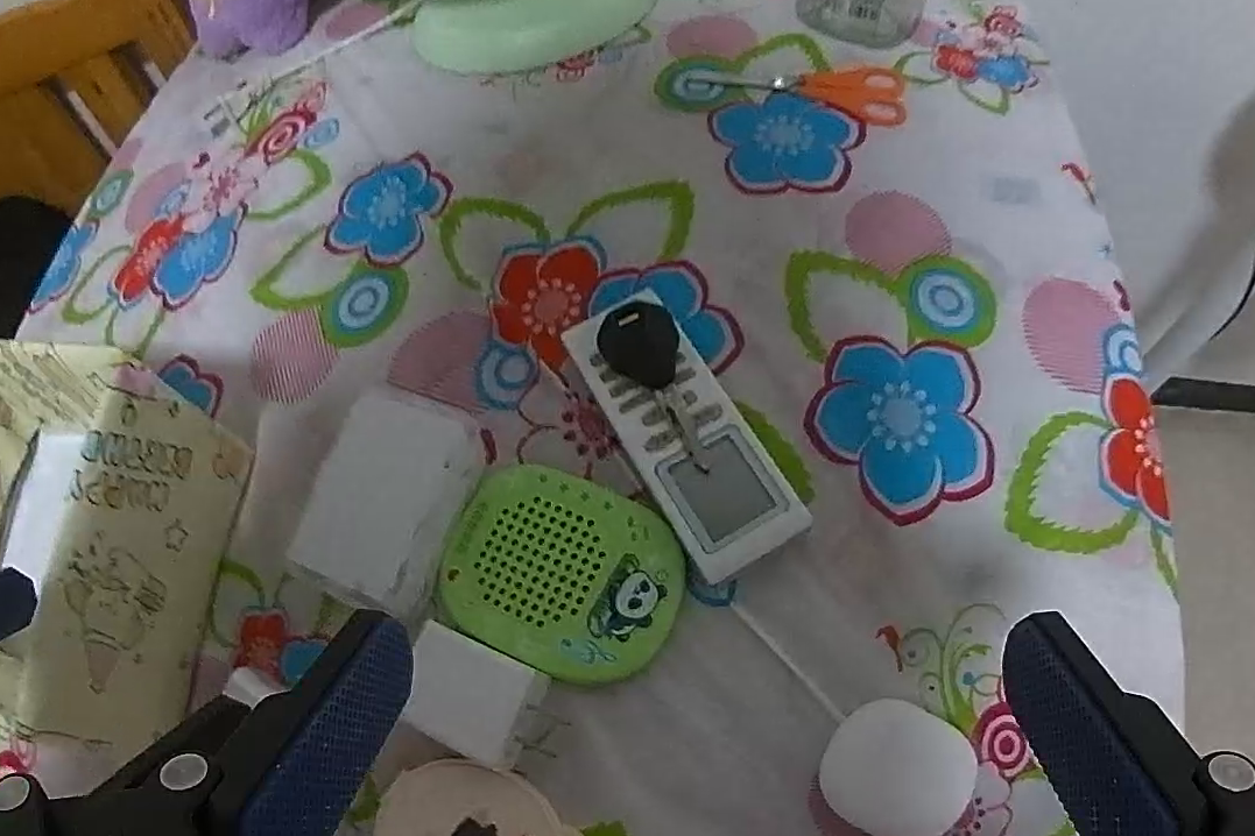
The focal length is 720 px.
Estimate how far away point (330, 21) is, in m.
0.46
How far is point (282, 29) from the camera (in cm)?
43.1
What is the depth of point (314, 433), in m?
0.29
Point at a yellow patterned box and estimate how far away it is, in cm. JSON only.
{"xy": [119, 565], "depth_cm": 19.8}
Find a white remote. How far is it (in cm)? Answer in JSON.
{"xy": [714, 487], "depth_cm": 26.0}
